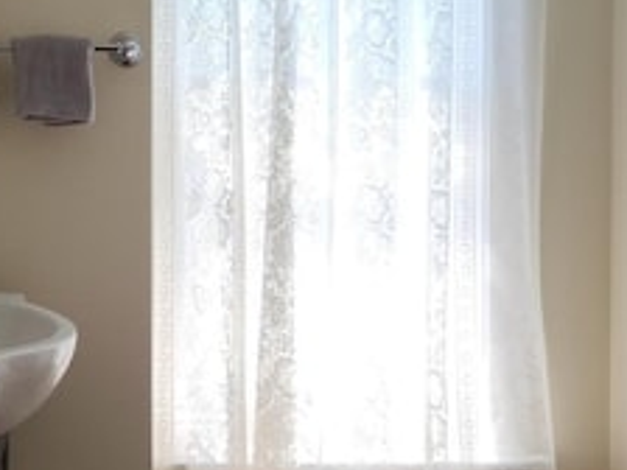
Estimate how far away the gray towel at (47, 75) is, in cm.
237.7
